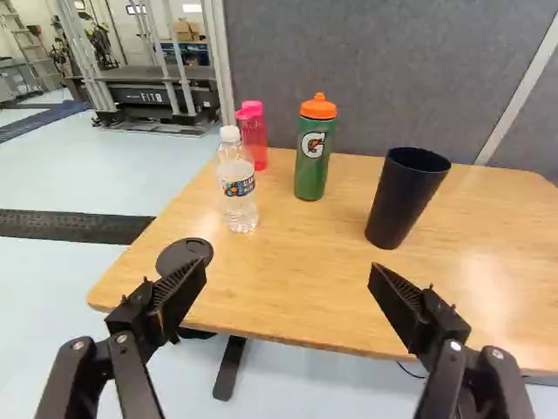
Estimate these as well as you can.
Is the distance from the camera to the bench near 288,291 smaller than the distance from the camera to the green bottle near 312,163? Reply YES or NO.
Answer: YES
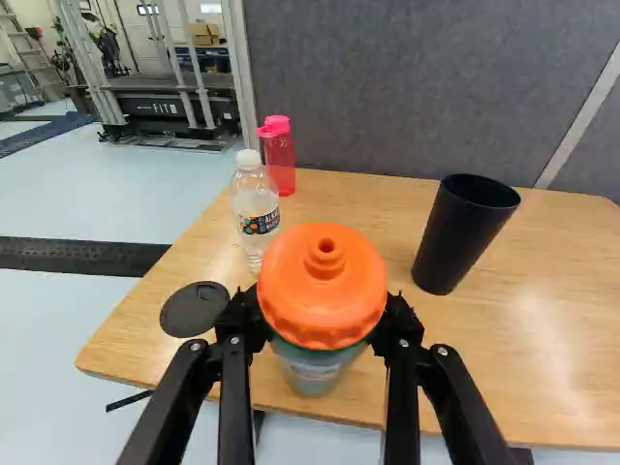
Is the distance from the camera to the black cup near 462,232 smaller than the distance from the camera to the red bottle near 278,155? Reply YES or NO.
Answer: YES
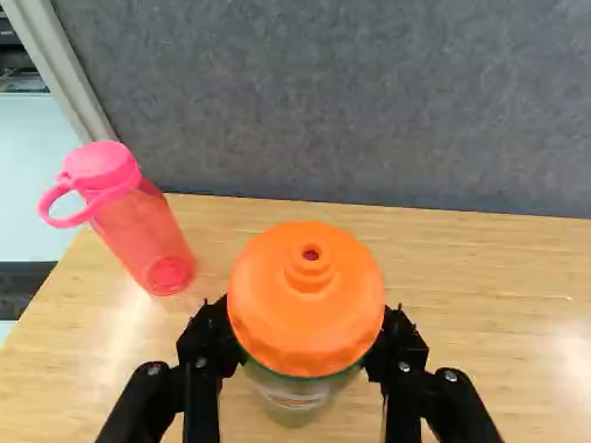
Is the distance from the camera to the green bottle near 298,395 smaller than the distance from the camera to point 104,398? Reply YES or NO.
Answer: YES
